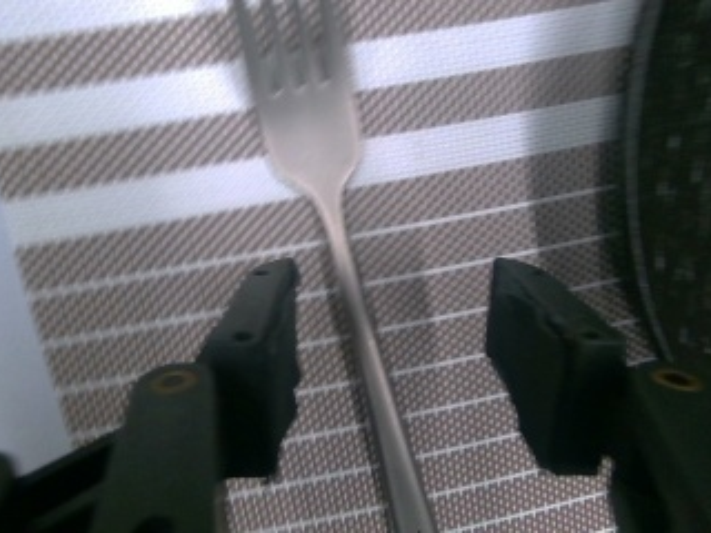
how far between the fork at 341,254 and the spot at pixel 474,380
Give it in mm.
approx. 52mm
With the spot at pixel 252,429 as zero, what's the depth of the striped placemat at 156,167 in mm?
approx. 43mm
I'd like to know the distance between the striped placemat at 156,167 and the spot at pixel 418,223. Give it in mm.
approx. 66mm
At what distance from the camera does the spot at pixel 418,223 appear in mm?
approx. 125mm
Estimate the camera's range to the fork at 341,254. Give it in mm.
approx. 122mm
